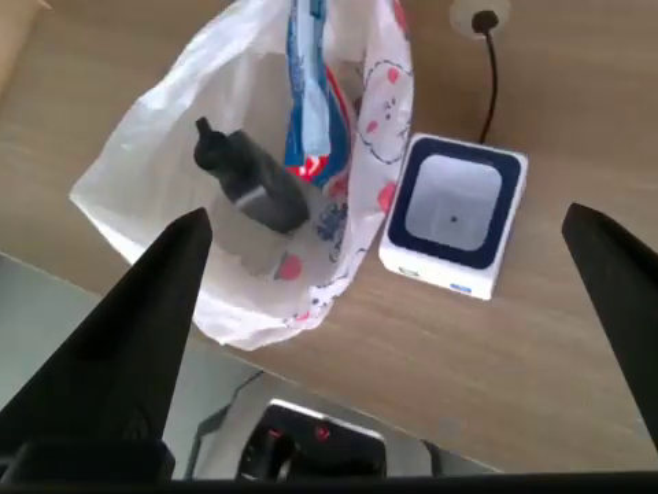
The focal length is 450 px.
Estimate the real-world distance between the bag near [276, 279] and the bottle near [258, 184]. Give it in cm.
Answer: 11.0
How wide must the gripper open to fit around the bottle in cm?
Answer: 5.0
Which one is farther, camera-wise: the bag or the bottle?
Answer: bag
